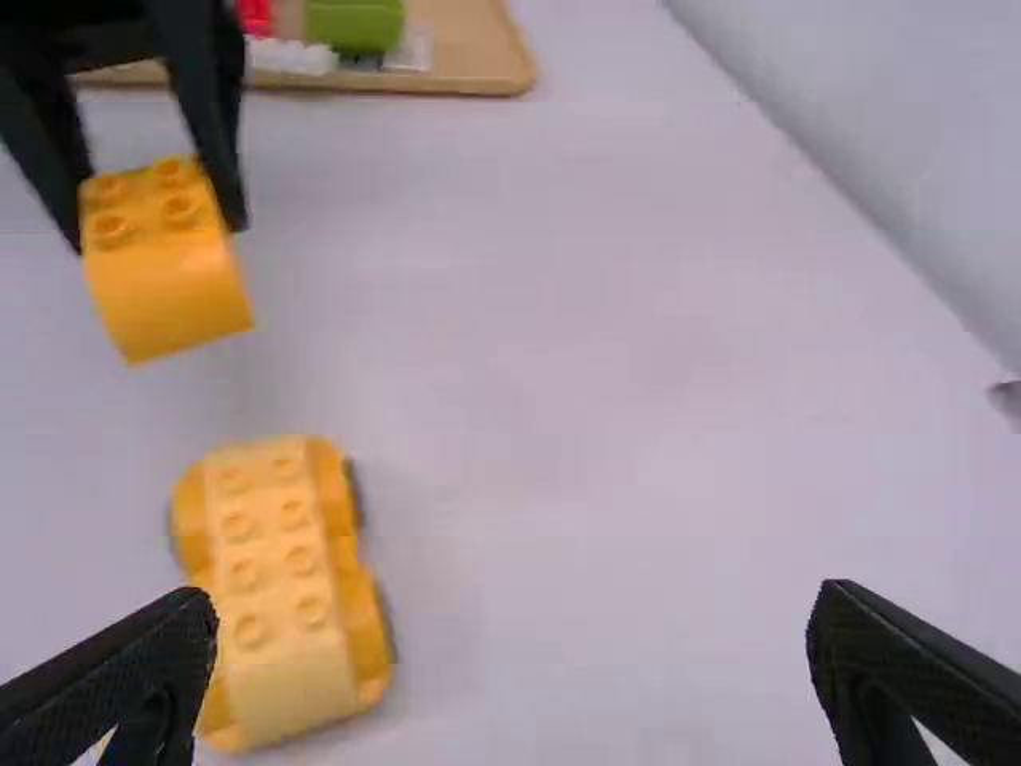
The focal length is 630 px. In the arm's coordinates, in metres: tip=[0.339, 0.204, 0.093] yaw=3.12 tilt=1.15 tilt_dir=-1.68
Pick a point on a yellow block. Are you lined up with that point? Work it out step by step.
Yellow block: at (161, 270)
Going straight down, the gripper lands at: (441, 765)
Offset right in the image ≈ -0.082 m
Offset up in the image ≈ 0.082 m
Image right, in the arm's axes = (cos(yaw), sin(yaw)) = (cos(3.12), sin(3.12)) = (-1.000, 0.022)
Image up, in the arm's axes = (-sin(yaw), cos(yaw)) = (-0.022, -1.000)
Move = offset right × image right + offset up × image up = -0.082 × (-1.000, 0.022) + 0.082 × (-0.022, -1.000) = (0.080, -0.084) m
New position = tip + move = (0.339, 0.204) + (0.080, -0.084) = (0.419, 0.120) m
Distance to move = √(0.080² + (-0.084)²) = 0.116 m
Lined up (within 0.02 m)? 0.116 ≥ 0.02, so no
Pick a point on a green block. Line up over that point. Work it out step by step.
Green block: at (348, 24)
Going straight down, the gripper lands at: (441, 765)
Offset right in the image ≈ -0.093 m
Offset up in the image ≈ 0.399 m
Image right, in the arm's axes = (cos(yaw), sin(yaw)) = (cos(3.12), sin(3.12)) = (-1.000, 0.022)
Image up, in the arm's axes = (-sin(yaw), cos(yaw)) = (-0.022, -1.000)
Move = offset right × image right + offset up × image up = -0.093 × (-1.000, 0.022) + 0.399 × (-0.022, -1.000) = (0.084, -0.401) m
New position = tip + move = (0.339, 0.204) + (0.084, -0.401) = (0.423, -0.197) m
Distance to move = √(0.084² + (-0.401)²) = 0.410 m
Already lined up (within 0.02 m)? 0.410 ≥ 0.02, so no
